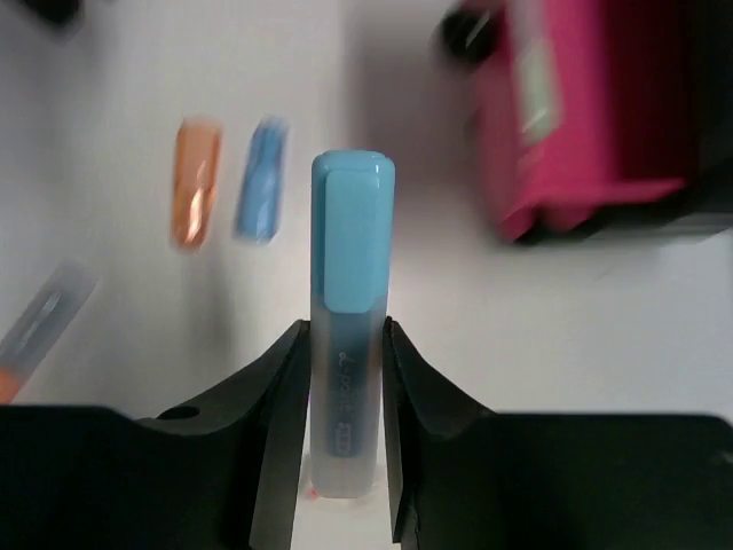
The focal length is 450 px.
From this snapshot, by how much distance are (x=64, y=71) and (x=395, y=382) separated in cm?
34.0

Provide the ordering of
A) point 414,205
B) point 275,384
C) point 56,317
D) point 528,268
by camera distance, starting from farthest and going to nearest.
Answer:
point 528,268, point 414,205, point 56,317, point 275,384

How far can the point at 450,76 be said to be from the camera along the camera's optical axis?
0.39m

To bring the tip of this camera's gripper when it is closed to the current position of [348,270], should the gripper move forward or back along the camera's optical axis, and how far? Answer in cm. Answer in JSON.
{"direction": "back", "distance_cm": 2.4}

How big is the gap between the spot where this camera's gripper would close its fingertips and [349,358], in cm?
1.6

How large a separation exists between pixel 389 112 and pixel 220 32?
0.472 ft

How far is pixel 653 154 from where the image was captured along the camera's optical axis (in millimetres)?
231

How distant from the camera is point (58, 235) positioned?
0.30 m

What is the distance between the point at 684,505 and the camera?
30 mm

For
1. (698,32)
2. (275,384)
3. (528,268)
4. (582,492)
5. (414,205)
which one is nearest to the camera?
(582,492)

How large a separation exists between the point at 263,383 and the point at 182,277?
0.25 meters

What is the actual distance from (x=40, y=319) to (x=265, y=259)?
0.481ft

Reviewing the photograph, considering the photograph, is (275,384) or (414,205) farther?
(414,205)

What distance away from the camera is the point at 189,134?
318 millimetres

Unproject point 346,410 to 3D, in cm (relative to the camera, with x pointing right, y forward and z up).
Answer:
(-0.6, 14.1, -4.0)

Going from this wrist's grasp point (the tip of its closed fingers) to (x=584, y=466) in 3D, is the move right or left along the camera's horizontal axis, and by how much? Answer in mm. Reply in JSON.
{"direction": "right", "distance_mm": 22}

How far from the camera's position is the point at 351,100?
36.5cm

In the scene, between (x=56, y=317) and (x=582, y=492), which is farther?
(x=56, y=317)

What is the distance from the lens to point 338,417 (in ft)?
0.47

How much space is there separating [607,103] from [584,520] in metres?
0.27

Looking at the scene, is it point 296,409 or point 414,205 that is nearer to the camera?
point 296,409

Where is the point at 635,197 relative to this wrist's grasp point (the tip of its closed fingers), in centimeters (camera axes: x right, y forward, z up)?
(15.4, 9.5, 6.3)

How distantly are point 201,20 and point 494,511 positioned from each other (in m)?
0.39

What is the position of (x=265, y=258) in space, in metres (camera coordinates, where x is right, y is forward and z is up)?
(-0.076, 0.335, 0.018)

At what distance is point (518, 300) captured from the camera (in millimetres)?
398

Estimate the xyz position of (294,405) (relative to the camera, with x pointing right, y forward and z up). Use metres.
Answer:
(-0.017, 0.105, -0.029)

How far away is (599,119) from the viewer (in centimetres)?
24.2
